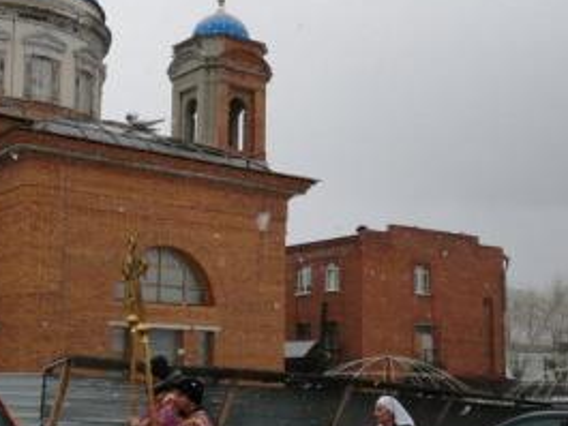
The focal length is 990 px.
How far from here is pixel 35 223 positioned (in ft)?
70.6

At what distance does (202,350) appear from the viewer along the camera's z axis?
23.8 meters

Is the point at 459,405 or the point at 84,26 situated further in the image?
the point at 84,26

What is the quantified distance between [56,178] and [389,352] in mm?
25648

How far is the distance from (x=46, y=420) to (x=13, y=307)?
28.2 feet

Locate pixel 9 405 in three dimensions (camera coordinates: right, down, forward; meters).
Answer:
(-3.89, 2.74, 13.86)

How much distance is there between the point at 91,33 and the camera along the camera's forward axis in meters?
31.4

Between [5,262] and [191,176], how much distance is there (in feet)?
16.4

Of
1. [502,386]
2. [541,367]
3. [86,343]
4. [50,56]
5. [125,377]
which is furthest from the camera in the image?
[541,367]

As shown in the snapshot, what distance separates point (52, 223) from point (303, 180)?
7208mm

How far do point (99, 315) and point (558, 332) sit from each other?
177 feet

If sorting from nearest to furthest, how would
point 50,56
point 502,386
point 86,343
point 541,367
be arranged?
point 86,343, point 50,56, point 502,386, point 541,367

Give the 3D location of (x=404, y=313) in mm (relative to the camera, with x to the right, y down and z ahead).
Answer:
(5463, 4614, 45639)

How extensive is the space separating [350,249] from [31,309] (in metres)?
25.5

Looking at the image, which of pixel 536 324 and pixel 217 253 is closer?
pixel 217 253

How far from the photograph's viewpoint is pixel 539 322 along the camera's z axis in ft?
238

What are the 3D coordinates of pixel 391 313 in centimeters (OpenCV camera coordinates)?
(483, 457, 4514)

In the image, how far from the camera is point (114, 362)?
1375cm

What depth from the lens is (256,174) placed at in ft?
83.2

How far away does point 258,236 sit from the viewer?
25.4 metres

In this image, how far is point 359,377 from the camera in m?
16.9

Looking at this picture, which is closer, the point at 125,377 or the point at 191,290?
the point at 125,377

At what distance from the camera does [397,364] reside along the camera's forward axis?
4291cm
